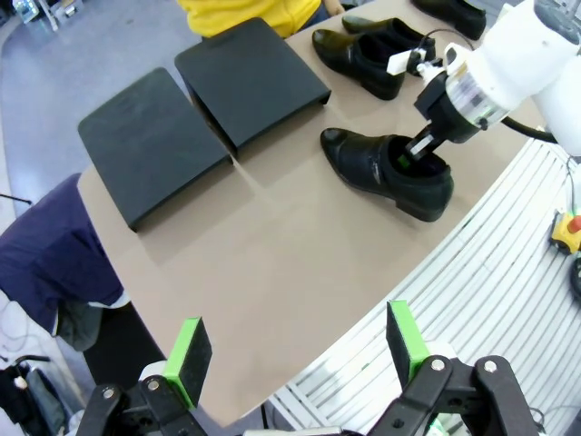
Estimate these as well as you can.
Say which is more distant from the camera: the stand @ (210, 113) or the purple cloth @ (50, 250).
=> purple cloth
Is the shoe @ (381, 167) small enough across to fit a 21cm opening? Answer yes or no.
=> yes
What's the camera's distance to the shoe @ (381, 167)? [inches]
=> 19.6
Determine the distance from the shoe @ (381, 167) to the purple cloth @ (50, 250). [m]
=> 0.948
